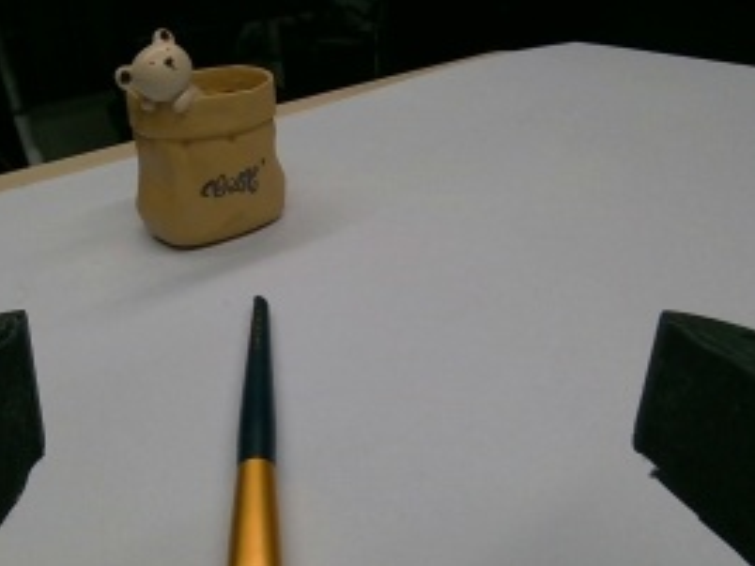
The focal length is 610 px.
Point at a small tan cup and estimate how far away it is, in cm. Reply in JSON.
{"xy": [209, 170], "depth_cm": 31.0}
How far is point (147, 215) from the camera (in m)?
0.331
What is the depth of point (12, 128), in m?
1.631
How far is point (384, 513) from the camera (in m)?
0.184
